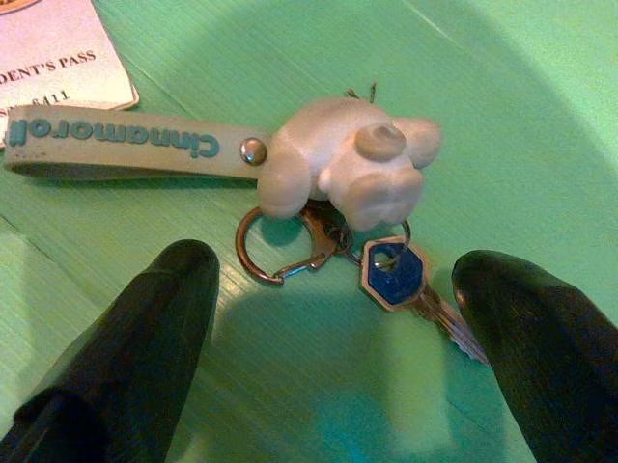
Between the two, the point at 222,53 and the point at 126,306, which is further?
the point at 222,53

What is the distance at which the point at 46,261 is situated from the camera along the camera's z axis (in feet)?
0.315

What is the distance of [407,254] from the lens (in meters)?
0.109

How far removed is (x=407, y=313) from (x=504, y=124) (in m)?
0.074

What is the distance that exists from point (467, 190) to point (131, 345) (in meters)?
0.103

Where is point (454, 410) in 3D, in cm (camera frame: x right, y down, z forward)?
(3.8, 4.7, 10.6)

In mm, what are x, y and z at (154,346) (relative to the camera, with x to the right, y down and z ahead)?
(-26, 18, 64)

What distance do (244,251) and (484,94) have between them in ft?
0.321

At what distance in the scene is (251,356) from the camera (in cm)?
10.1

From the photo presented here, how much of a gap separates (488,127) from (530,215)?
3.2 cm

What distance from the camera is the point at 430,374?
0.350 feet

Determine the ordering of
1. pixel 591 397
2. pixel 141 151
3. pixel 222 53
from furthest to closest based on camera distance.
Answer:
pixel 222 53, pixel 141 151, pixel 591 397

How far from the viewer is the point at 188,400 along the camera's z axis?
3.73 inches

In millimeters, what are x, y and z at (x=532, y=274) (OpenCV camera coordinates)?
(44, 8, 79)

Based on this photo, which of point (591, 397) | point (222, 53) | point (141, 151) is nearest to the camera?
point (591, 397)

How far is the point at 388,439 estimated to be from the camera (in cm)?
10.1

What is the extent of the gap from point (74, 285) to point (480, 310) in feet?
0.318

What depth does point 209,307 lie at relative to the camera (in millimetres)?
94

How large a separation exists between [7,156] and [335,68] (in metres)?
0.092

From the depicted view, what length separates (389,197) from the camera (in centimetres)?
8.8

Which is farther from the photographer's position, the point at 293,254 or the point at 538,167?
the point at 538,167

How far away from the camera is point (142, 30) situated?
4.54 inches

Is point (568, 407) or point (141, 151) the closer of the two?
point (568, 407)
